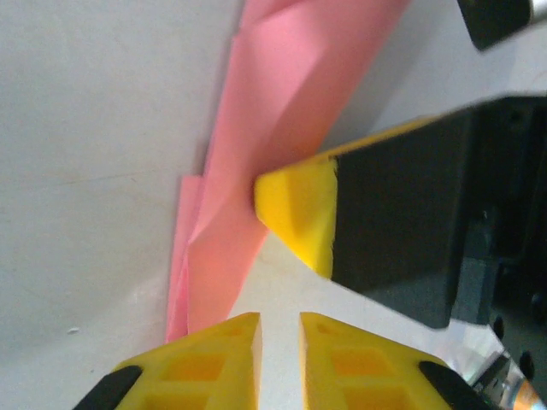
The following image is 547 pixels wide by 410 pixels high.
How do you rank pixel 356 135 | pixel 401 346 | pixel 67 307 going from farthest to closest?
pixel 356 135
pixel 67 307
pixel 401 346

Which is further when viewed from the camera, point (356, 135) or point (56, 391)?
point (356, 135)

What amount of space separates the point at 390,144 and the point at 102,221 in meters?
0.080

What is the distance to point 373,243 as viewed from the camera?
0.089m

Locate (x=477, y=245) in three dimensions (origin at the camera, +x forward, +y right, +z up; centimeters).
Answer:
(8.8, 5.4, -1.1)

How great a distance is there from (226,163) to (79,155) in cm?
4.4

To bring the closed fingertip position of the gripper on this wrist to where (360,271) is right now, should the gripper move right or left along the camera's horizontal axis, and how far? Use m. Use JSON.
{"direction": "right", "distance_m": 0.022}

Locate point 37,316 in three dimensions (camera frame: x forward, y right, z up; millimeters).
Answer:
(88, -63, -30)

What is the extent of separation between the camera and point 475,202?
0.083m

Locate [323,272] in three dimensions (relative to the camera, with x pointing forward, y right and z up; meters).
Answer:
(0.097, 0.014, -0.020)

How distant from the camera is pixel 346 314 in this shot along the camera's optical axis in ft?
0.584

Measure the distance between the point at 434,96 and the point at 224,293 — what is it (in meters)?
0.152

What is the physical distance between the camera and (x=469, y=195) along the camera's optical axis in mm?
80

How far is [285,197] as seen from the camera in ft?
0.346

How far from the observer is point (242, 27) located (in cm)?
10.5

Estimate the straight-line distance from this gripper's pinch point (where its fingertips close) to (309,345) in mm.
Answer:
24

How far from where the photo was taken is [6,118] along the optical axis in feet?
0.248

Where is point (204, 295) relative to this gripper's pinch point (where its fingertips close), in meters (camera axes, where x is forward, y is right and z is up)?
(0.026, -0.026, 0.002)

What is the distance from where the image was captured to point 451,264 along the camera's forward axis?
82 mm

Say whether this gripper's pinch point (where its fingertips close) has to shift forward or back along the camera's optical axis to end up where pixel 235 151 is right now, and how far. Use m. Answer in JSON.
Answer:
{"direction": "forward", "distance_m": 0.020}

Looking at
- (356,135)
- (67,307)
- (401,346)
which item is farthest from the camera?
(356,135)

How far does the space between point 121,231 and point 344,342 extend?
0.068 metres

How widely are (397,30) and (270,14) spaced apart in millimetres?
72

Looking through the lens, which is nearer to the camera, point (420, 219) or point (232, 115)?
point (420, 219)

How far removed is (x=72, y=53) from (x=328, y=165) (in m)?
0.069

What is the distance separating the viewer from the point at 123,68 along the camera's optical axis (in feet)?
0.288
